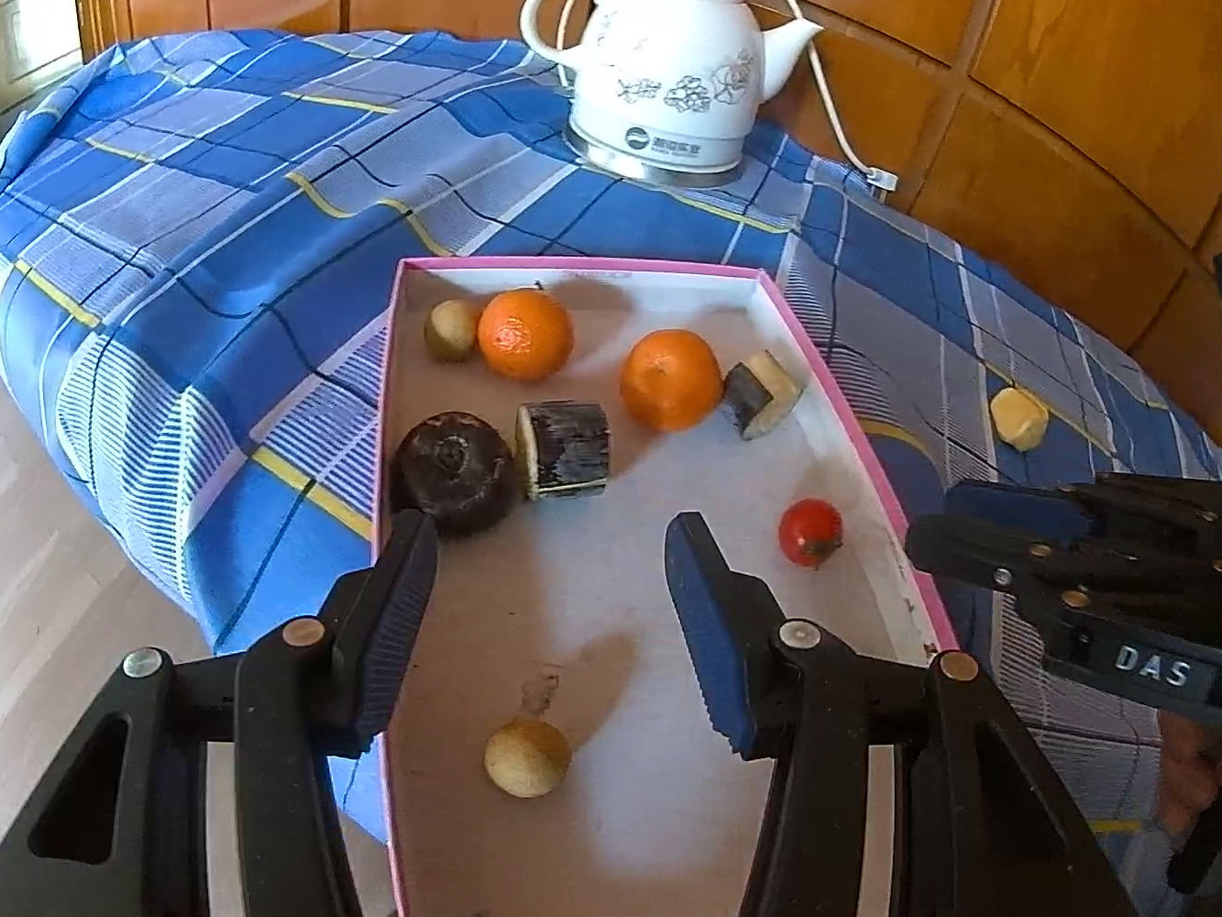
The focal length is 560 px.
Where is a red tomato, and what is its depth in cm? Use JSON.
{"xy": [809, 532], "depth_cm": 18.3}
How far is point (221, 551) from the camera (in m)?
0.180
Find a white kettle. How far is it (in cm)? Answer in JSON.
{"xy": [672, 60], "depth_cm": 34.3}
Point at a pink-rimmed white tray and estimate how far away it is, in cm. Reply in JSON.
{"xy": [555, 602], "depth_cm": 17.8}
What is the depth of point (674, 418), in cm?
21.8
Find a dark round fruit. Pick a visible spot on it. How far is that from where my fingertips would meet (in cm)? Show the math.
Where the fingertips would meet: at (546, 521), depth: about 13.1 cm
Dark round fruit: at (453, 470), depth: about 18.3 cm
Ahead = object depth - fingertip depth = 18.3 - 13.1 = 5.2 cm
Right of the fingertips: about -3.1 cm
Down from the fingertips: about -0.3 cm
Total distance = sqrt(ahead^2 + right^2 + down^2) = sqrt(5.2^2 + (-3.1)^2 + (-0.3)^2) = 6.1 cm
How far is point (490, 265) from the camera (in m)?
0.260
